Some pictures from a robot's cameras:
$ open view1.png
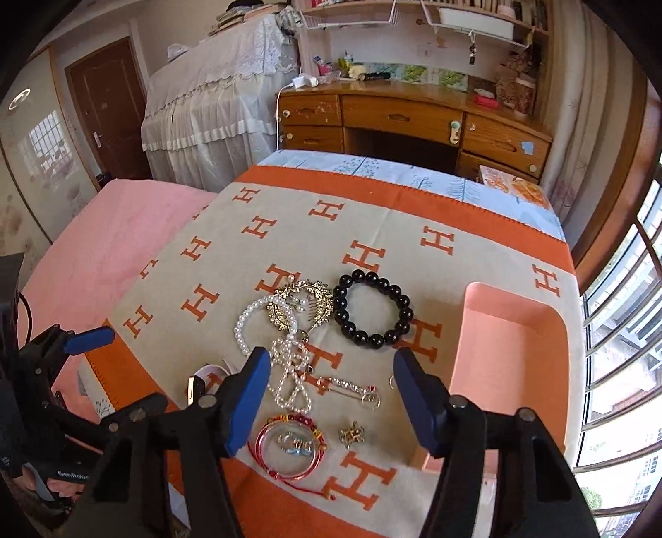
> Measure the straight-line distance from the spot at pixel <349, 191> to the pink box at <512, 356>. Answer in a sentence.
It comes to 347 millimetres.
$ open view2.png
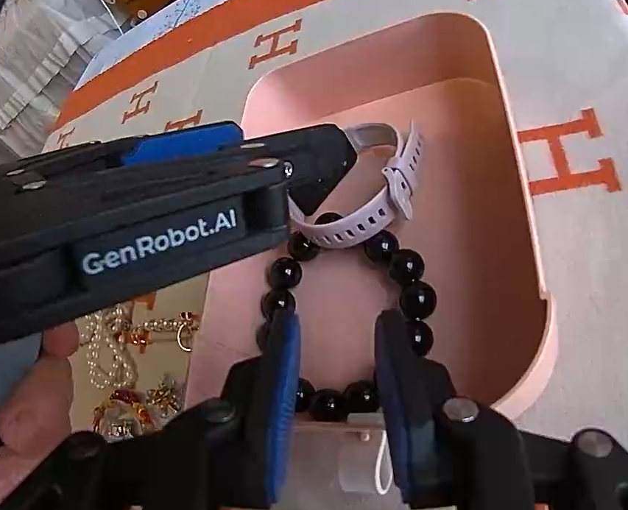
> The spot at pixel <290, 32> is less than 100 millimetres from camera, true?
no
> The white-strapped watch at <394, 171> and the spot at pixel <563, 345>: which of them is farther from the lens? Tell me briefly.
The white-strapped watch at <394, 171>, I'd say.
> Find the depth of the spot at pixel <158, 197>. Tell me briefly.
Looks like 85 millimetres.
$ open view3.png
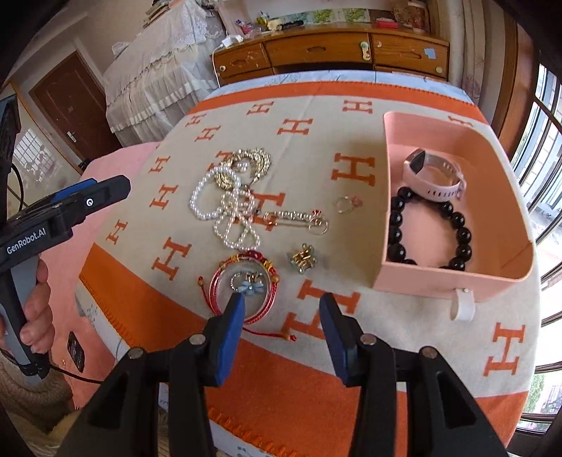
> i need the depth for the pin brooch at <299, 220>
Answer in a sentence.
It's about 195 millimetres away.
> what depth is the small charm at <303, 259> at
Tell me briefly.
163 millimetres or so.
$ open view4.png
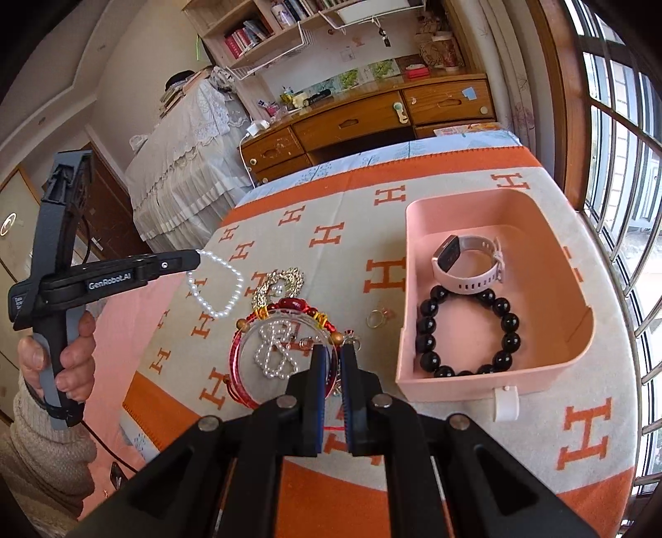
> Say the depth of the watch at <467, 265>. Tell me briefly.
Approximately 210 millimetres.
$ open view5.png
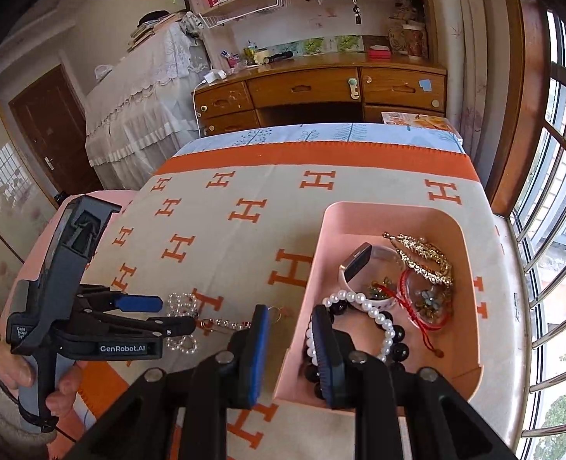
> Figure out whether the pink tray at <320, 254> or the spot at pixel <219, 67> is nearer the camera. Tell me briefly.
the pink tray at <320, 254>
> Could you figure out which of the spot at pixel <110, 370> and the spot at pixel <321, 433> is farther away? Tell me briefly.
The spot at pixel <110, 370>, I'd say.
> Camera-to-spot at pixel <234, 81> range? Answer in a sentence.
Its depth is about 933 millimetres.
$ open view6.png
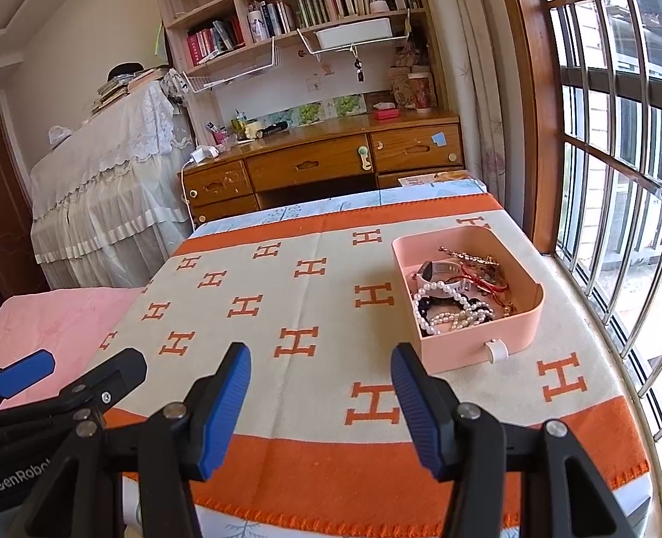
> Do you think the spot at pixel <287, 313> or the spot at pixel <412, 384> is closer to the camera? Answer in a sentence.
The spot at pixel <412, 384> is in front.
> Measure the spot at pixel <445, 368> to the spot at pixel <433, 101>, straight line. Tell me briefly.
Estimated: 1220 millimetres.
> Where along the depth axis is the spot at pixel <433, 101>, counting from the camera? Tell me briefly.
Maybe 1140 millimetres.
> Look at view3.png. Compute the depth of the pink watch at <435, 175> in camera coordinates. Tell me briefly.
173 millimetres.
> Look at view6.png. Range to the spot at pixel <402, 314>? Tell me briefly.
About 343 millimetres from the camera.
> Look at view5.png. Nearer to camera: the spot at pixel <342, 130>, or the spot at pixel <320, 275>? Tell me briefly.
Should be the spot at pixel <320, 275>.
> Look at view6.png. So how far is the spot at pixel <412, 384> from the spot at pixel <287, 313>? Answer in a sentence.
My estimate is 303 millimetres.
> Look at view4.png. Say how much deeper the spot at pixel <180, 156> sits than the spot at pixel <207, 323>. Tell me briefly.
Roughly 879 millimetres.
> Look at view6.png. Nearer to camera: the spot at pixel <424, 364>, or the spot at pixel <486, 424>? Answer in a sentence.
The spot at pixel <486, 424> is closer to the camera.
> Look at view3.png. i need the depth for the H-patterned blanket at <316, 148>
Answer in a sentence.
That's 239 millimetres.
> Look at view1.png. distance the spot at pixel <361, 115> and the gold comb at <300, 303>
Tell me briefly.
928 millimetres
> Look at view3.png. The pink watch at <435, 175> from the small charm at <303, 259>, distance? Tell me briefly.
Best guess: 165 millimetres.
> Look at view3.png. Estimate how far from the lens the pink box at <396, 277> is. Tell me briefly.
Estimated at 118 millimetres.
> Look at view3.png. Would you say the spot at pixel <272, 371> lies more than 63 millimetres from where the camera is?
yes
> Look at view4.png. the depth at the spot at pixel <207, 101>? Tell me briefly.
Roughly 994 millimetres.
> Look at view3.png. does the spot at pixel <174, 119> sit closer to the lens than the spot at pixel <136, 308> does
no
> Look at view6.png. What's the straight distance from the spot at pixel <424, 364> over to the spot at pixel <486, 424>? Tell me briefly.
Estimated: 197 millimetres.
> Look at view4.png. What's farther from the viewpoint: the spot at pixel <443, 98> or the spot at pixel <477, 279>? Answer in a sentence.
That's the spot at pixel <443, 98>.
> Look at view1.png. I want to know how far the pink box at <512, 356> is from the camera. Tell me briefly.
Roughly 210 millimetres.
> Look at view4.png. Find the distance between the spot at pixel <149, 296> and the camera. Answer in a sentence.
I'd say 895 millimetres.
